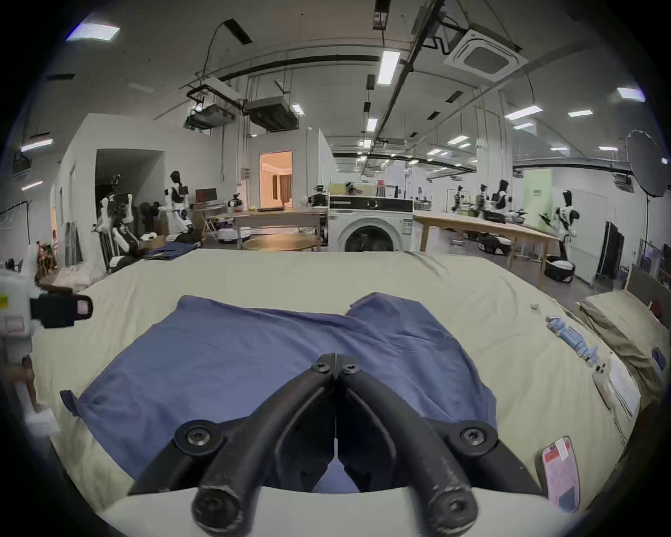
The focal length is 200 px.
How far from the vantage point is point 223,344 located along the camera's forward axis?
30.9 centimetres

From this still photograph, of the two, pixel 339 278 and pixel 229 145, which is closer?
pixel 339 278

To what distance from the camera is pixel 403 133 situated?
7.031m

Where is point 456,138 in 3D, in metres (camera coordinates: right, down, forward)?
(4.449, -4.765, 5.341)

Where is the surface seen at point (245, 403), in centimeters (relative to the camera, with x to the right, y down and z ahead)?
(-12.3, 18.4, 21.2)

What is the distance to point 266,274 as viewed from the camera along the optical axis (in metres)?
0.665

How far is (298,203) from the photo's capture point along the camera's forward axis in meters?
6.049

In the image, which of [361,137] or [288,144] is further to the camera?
[361,137]

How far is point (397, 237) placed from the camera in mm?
1331

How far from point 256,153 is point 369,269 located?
660.3 centimetres

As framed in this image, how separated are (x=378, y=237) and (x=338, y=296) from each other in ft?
3.068

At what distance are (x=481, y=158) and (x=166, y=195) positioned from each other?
325.28 inches

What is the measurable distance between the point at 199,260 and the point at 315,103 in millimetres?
8754

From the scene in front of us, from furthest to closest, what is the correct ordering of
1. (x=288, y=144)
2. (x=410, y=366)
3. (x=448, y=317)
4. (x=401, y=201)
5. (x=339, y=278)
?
(x=288, y=144)
(x=401, y=201)
(x=339, y=278)
(x=448, y=317)
(x=410, y=366)

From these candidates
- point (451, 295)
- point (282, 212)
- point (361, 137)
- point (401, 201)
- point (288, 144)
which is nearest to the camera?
point (451, 295)

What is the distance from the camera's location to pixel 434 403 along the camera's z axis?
8.31 inches

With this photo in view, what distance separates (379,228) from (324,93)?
25.140 ft

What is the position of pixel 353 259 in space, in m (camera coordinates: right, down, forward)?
(0.077, -0.038, 0.840)

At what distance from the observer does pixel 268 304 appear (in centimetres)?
47.5

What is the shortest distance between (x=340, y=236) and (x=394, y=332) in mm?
1065

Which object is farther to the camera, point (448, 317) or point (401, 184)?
point (401, 184)

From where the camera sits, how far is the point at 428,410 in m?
0.201

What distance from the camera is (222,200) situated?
5240 millimetres
